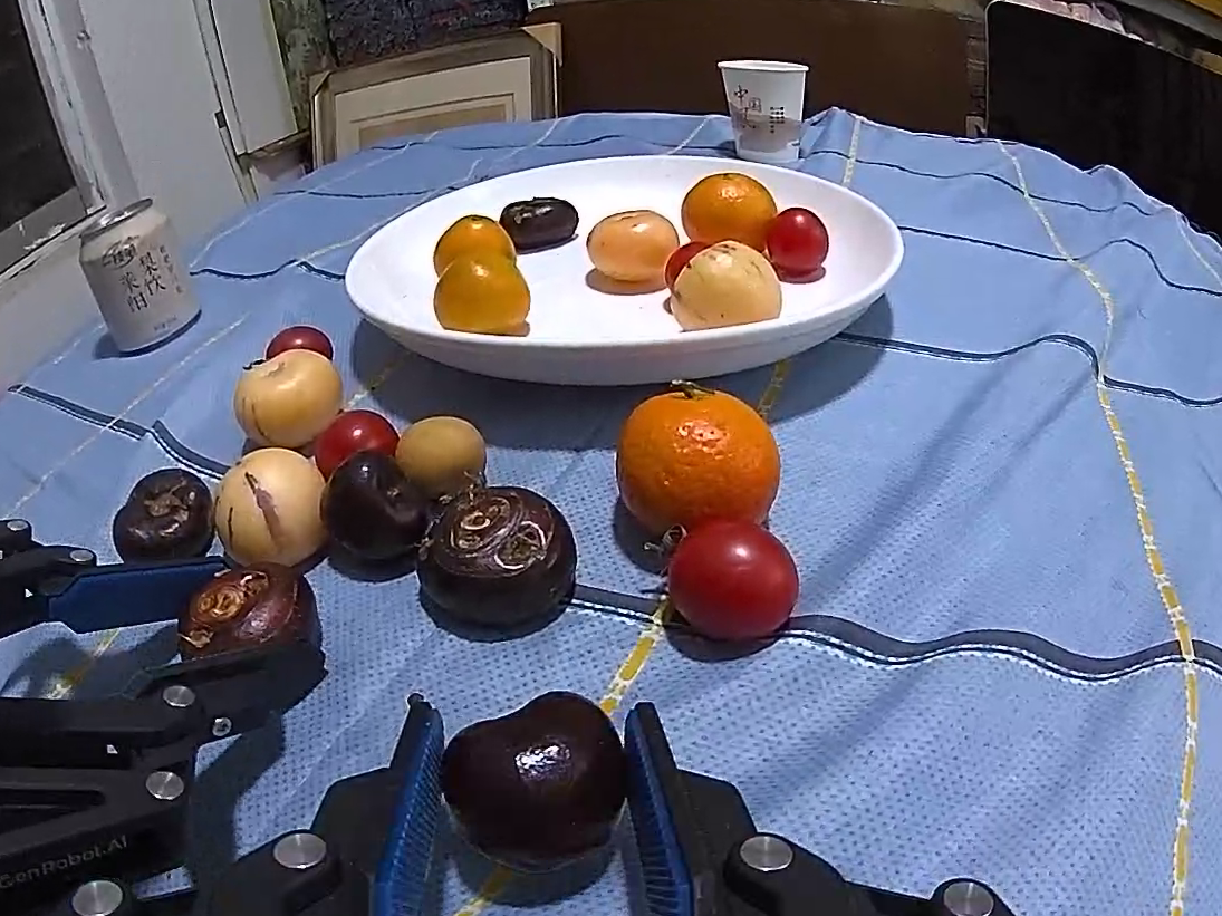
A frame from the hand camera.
Query: Suppose the tomato @ 731,577 slid a tiny bit right within the picture. Would its on-screen distance from the smooth dark purple fruit @ 539,778 grow?
A) yes B) no
Result: A
Query: If the tomato @ 731,577 were nudged slightly to the right from the camera's view, would the tomato @ 731,577 and the smooth dark purple fruit @ 539,778 end up further apart or closer together?
A) further apart B) closer together
Result: A
Query: If a banner gradually covered the image from the top down, which of the smooth dark purple fruit @ 539,778 or the tomato @ 731,577 would be hidden first?
A) the tomato B) the smooth dark purple fruit
Result: A
